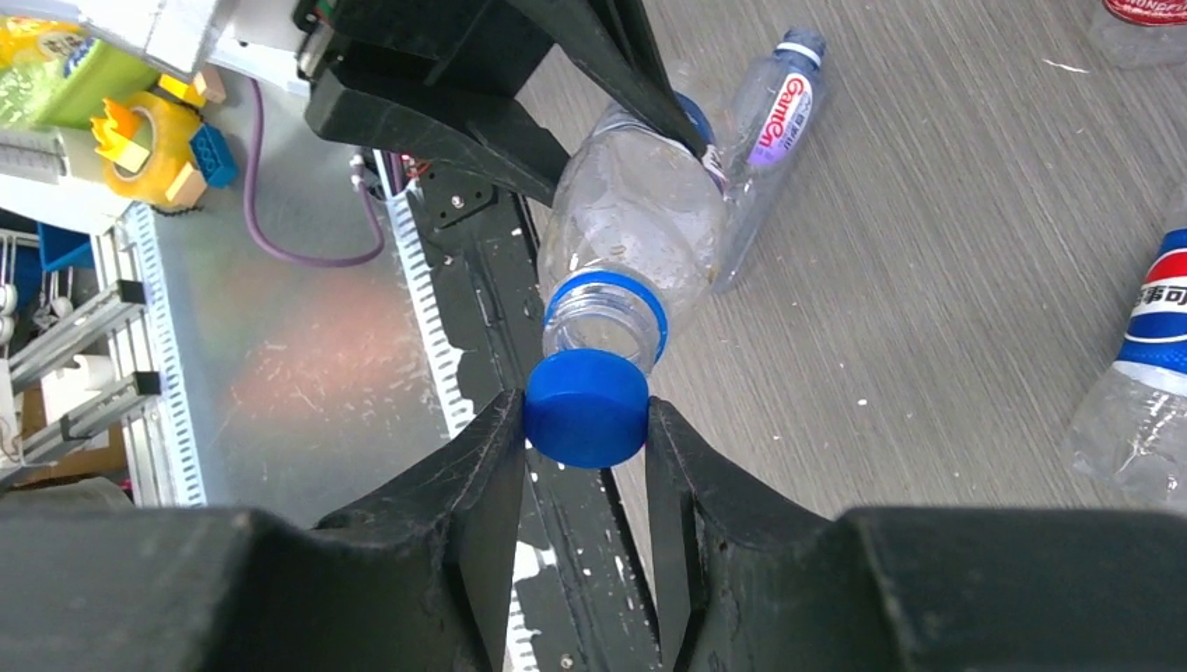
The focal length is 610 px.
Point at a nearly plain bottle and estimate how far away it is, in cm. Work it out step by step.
Position in the image: (631, 237)
Endpoints: (540, 253), (697, 302)
Apparent size = sqrt((697 - 540)^2 + (302 - 253)^2) = 164 px
True size: about 5.0 cm
Depth = focal length * true size / apparent size = 610 * 5.0 / 164 = 18.6 cm
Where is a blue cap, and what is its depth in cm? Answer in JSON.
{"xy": [587, 385], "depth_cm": 13.2}
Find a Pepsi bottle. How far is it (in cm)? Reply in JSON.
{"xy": [1127, 434], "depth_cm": 30.4}
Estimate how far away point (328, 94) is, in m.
0.187
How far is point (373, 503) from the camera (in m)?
0.080
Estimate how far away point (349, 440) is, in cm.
58.2
